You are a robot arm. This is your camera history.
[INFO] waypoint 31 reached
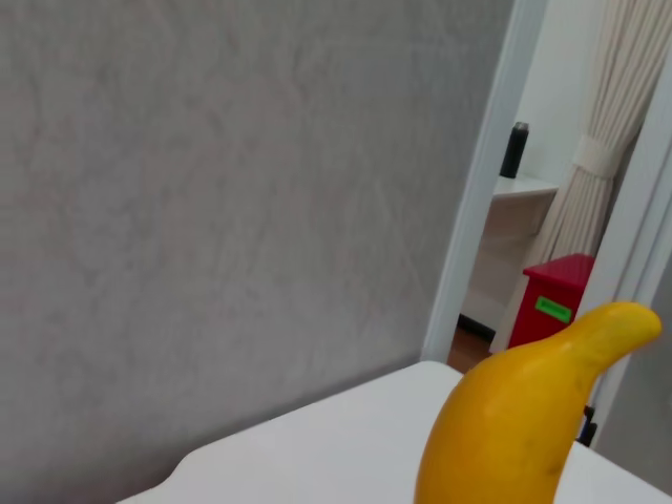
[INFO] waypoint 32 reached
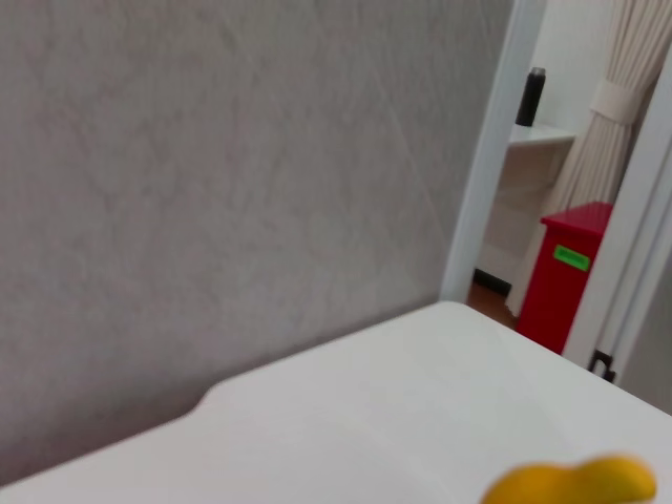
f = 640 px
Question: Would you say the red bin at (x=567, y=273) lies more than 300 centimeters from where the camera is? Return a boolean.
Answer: false

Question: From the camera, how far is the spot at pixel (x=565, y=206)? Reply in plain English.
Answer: About 244.7 centimeters from the camera.

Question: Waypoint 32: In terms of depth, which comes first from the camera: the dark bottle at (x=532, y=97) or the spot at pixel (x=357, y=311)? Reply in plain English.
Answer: That's the spot at pixel (x=357, y=311).

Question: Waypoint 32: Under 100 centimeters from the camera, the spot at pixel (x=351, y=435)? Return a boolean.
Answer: true

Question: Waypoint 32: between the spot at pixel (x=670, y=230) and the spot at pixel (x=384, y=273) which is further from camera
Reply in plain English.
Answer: It's the spot at pixel (x=670, y=230).

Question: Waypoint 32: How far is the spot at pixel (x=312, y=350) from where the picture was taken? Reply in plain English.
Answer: I'd estimate 68.9 centimeters.

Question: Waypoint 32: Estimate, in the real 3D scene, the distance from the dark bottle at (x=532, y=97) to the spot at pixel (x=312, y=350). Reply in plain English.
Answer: Around 198.6 centimeters.

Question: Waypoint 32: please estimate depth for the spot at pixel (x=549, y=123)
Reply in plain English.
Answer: 247.1 centimeters, roughly.

